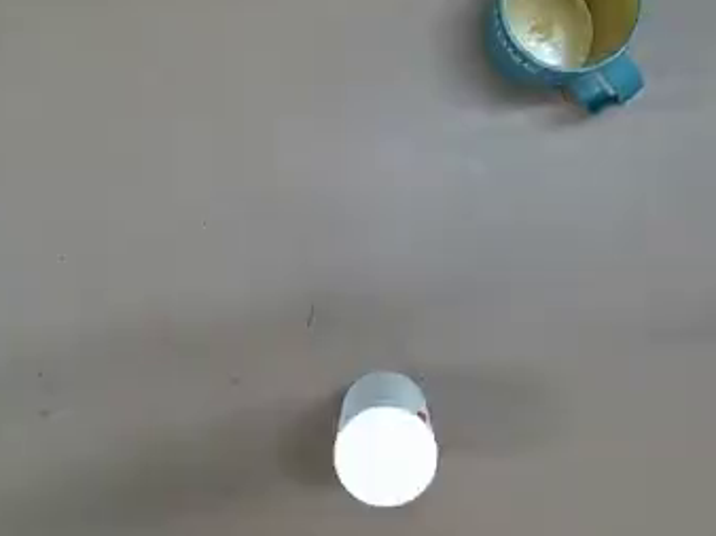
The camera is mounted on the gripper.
Width of the white lid greater than 4 cm?
=> Yes.
Can you tell how far the white lid is from the camera? In centimetres, please. Roughly is fine.
=> 44
